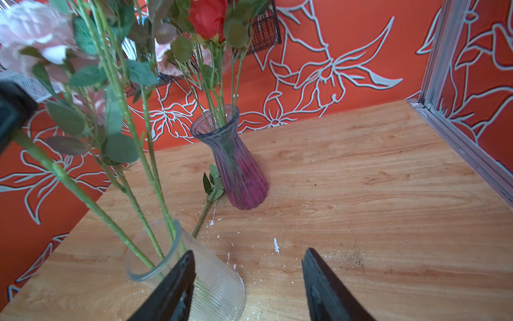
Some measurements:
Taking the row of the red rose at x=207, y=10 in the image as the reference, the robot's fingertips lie below it.
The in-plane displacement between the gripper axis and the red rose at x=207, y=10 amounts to 6 cm to the left and 14 cm up.
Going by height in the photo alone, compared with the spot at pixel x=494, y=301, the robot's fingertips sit higher.
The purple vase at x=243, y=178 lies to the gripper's left.
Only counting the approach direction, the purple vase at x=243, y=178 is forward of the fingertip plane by 27 cm.
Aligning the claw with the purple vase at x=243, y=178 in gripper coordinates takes 1 cm to the left and 13 cm down.
